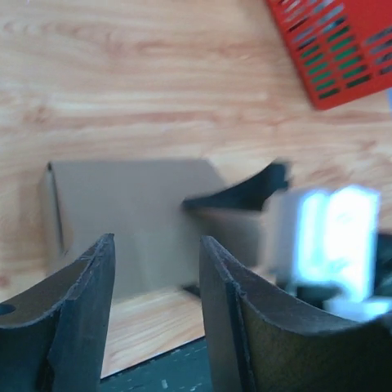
Operator: So if I just push forward from here, do I pass within 5cm of the paper box @ (130, 208)? (Y/N)
Robot: N
Operator: Would the hand remain short of the paper box @ (130, 208) following a 20cm forward move along its axis? (Y/N)
Robot: N
